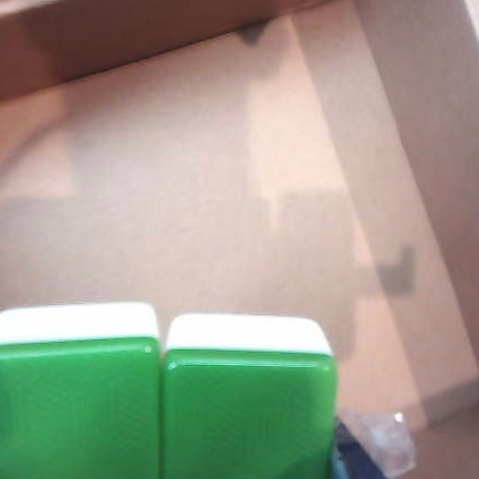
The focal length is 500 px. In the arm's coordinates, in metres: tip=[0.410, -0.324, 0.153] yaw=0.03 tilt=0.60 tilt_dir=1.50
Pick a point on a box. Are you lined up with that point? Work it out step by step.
Box: pixel (70, 136)
Going straight down, the gripper lands at: (159, 438)
Error right in the picture ≈ -0.039 m
Error up in the picture ≈ 0.085 m
Picture right, in the arm's axes = (cos(yaw), sin(yaw)) = (cos(0.03), sin(0.03)) = (1.000, 0.030)
Picture up, in the arm's axes = (-sin(yaw), cos(yaw)) = (-0.030, 1.000)
Move = error right * picture right + error up * picture up = -0.039 * (1.000, 0.030) + 0.085 * (-0.030, 1.000) = (-0.042, 0.084) m
Goal = tip + move = (0.410, -0.324) + (-0.042, 0.084) = (0.368, -0.240) m
Length of the move = sqrt((-0.042)^2 + 0.084^2) = 0.094 m
Lined up (within 0.02 m)? 0.094 >= 0.02, so no
